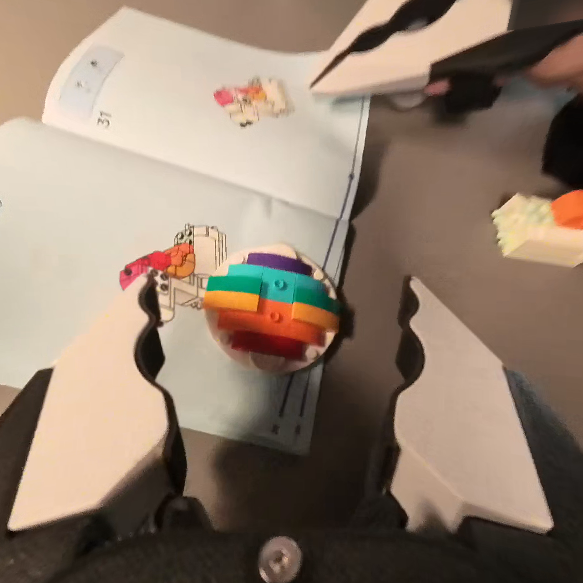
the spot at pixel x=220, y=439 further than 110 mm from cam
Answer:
yep
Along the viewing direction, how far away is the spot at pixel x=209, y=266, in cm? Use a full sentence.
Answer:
The distance between the lens and the spot at pixel x=209, y=266 is 17.6 cm.
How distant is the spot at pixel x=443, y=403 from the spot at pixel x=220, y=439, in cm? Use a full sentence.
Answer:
The Euclidean distance from the spot at pixel x=220, y=439 to the spot at pixel x=443, y=403 measures 10.1 cm.
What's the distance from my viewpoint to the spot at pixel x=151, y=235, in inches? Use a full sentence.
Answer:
The camera is separated from the spot at pixel x=151, y=235 by 6.9 in.
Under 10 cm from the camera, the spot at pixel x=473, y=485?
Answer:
yep
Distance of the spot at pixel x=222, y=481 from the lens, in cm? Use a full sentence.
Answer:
The depth of the spot at pixel x=222, y=481 is 14.1 cm.
